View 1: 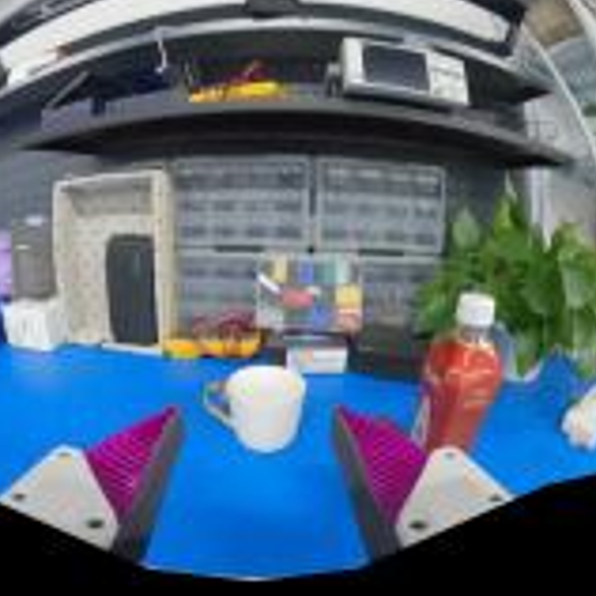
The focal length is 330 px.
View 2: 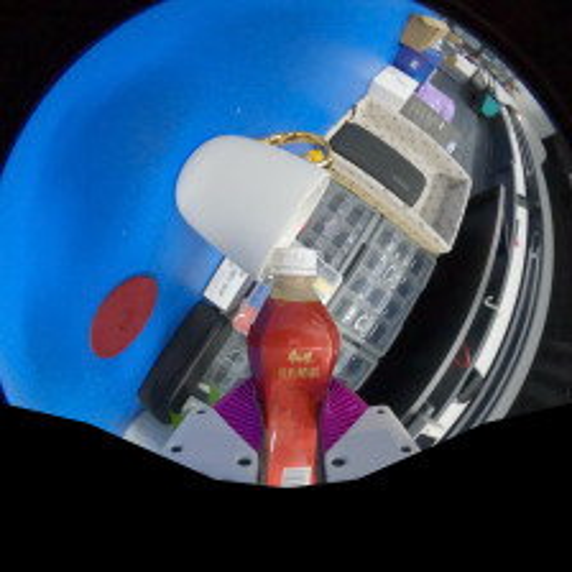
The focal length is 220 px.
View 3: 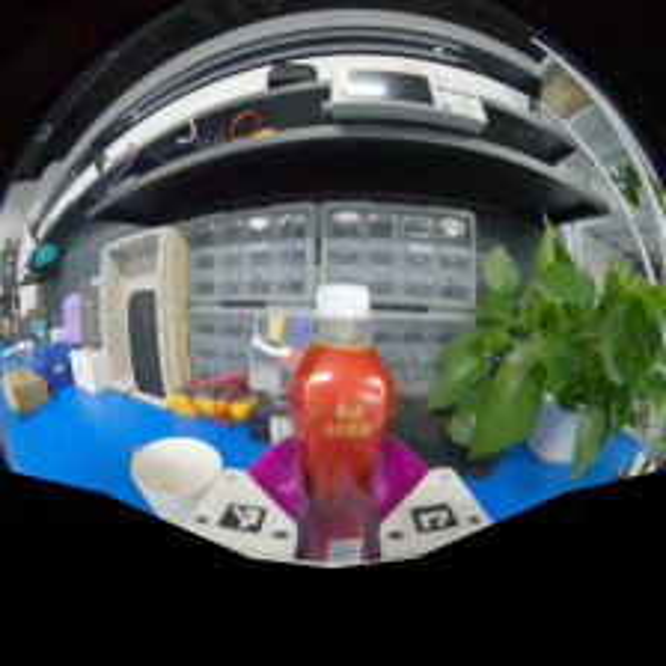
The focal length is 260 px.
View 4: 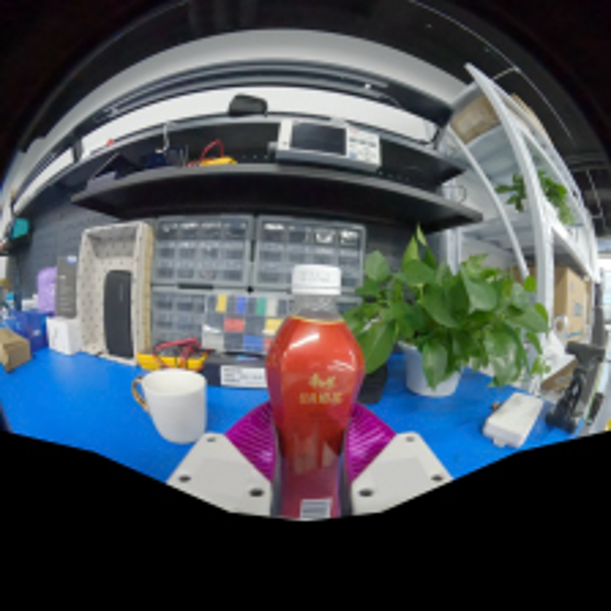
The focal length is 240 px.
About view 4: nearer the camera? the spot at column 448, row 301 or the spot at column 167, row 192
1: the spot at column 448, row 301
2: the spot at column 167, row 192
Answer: 1
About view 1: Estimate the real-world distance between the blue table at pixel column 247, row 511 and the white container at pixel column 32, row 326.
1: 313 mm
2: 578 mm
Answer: 2
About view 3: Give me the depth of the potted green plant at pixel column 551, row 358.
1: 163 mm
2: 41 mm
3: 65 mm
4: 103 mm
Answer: 1
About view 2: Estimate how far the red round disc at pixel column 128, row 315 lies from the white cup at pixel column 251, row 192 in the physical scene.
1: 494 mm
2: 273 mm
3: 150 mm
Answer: 3
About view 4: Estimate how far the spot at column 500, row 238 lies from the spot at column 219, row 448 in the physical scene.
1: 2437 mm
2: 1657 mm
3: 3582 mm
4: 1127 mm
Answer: 4
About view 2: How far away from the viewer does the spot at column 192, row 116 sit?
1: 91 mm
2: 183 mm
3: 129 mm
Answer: 1
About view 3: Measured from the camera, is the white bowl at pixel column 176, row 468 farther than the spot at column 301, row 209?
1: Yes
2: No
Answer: 2
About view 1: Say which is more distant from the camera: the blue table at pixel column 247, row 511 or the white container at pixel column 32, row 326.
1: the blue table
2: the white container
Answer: 2
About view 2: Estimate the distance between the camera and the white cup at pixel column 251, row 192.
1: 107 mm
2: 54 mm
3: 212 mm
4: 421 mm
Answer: 1
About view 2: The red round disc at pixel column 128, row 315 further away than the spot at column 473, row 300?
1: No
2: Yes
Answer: 1
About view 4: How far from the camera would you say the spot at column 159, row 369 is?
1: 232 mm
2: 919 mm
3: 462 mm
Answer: 3
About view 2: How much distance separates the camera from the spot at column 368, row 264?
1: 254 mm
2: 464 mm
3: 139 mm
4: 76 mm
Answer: 2
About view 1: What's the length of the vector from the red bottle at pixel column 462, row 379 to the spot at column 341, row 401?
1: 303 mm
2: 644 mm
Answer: 1
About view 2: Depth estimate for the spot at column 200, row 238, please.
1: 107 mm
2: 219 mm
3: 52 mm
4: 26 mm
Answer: 2
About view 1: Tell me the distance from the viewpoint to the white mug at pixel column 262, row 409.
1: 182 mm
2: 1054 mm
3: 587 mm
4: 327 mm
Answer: 4
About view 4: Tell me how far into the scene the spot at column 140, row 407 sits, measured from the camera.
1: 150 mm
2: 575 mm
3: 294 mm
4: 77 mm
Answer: 3
